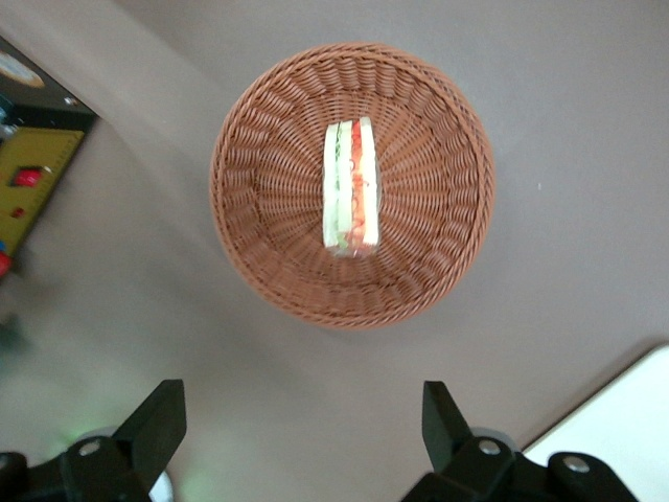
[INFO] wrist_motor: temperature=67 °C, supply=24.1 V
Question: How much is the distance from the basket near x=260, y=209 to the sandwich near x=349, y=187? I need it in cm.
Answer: 14.2 cm

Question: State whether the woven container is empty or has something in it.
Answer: It has a wrapped sandwich in it.

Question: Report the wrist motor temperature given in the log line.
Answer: 67 °C

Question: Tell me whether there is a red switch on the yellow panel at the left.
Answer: Yes, there is a red switch on the yellow panel.

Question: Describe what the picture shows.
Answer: A round wicker basket holding a wrapped sandwich sits on a grey surface, with black gripper fingers at the bottom, a black and yellow device at the left and a white object at the lower right.

